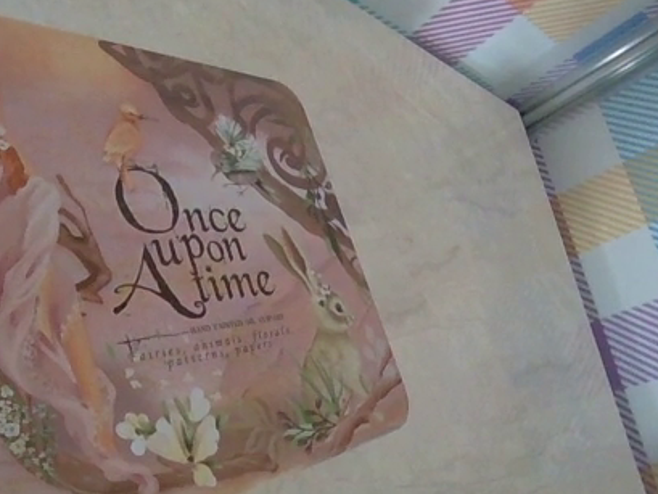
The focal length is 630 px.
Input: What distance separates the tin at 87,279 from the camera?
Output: 7.8 inches
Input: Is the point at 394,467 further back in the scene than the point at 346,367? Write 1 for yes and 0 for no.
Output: 1
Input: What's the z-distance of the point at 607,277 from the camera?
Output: 31.0 inches
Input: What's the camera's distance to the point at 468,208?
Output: 24.2 inches
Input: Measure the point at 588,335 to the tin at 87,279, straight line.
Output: 24.5 inches
